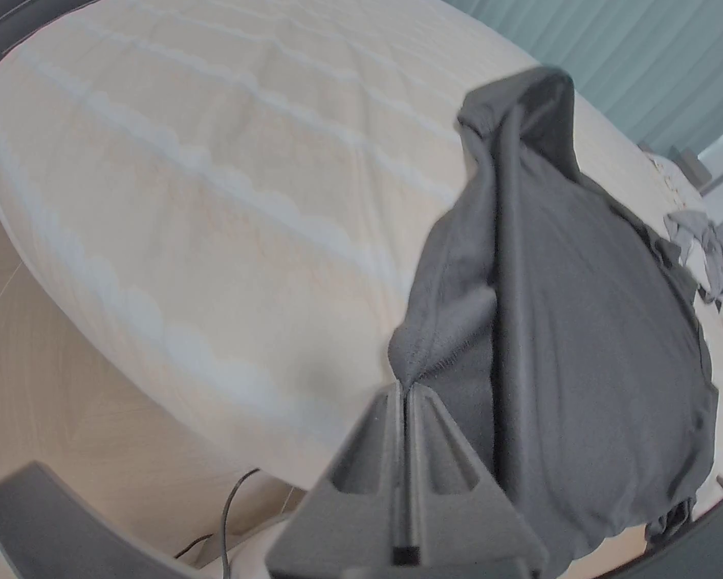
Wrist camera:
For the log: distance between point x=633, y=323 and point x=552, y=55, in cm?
158.9 centimetres
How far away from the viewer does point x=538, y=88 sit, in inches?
6.5 inches
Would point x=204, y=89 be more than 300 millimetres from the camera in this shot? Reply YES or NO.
NO
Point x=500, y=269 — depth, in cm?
13.0 centimetres
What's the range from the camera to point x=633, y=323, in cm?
17.0 centimetres
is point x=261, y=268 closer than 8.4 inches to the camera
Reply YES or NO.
YES
